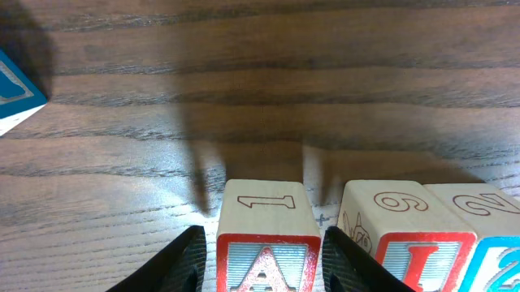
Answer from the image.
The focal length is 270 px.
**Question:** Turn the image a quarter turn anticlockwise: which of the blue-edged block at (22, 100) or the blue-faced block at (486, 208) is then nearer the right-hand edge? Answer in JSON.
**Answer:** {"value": "the blue-faced block"}

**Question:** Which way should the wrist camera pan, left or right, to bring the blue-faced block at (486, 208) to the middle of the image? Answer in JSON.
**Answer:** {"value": "right"}

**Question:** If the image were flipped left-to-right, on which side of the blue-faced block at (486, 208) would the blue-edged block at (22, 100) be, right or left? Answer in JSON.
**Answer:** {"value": "right"}

